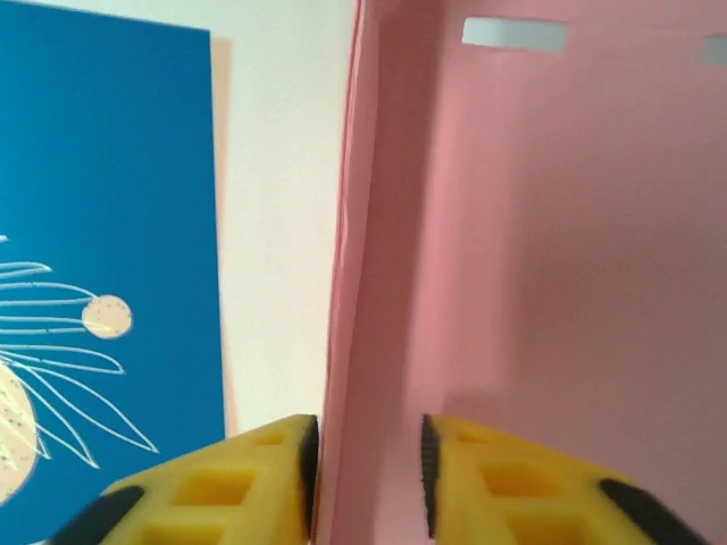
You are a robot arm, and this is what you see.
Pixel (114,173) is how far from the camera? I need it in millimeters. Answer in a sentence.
The distance from the camera to pixel (114,173) is 344 millimeters.
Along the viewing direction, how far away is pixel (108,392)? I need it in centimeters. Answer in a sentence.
The camera is separated from pixel (108,392) by 37.2 centimeters.
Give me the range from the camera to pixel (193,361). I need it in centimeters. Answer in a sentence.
From the viewpoint of this photo, pixel (193,361) is 39.5 centimeters away.
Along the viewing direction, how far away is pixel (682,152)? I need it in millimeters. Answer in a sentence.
Pixel (682,152) is at a depth of 105 millimeters.
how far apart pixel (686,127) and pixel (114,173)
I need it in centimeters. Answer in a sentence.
Pixel (686,127) and pixel (114,173) sit about 36.4 centimeters from each other.
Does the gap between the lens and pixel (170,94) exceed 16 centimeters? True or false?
true
